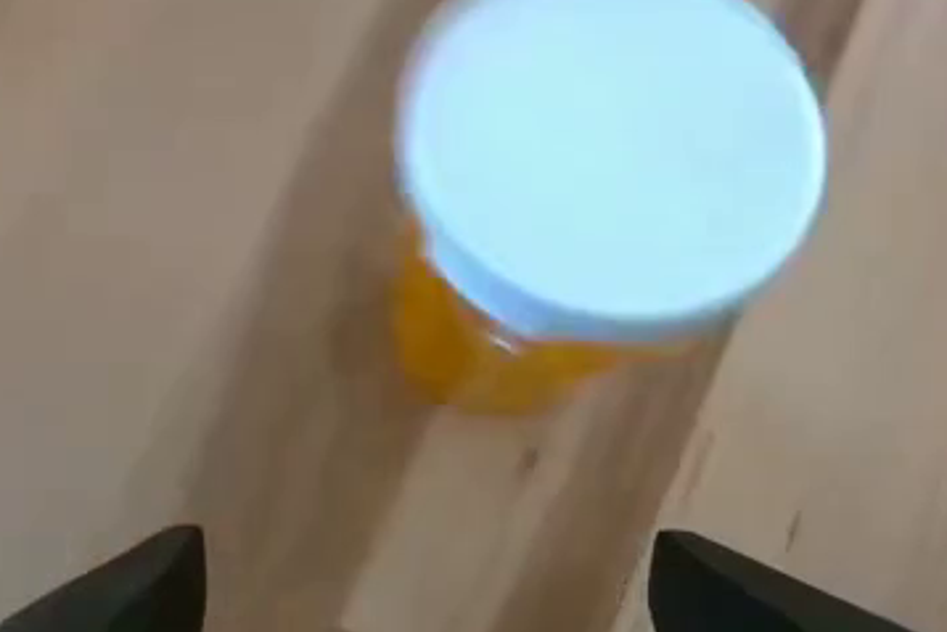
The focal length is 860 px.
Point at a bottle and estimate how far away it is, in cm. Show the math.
Pixel: (612, 136)
Opposite edges: (402, 173), (825, 184)
Apparent size = √((825 - 402)² + (184 - 173)²) = 423 px
Actual size ≈ 4.5 cm
Depth = focal length · actual size / apparent size = 860 · 4.5 / 423 = 9.1 cm
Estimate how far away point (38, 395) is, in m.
0.152
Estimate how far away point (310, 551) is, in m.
0.151
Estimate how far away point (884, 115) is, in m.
0.170
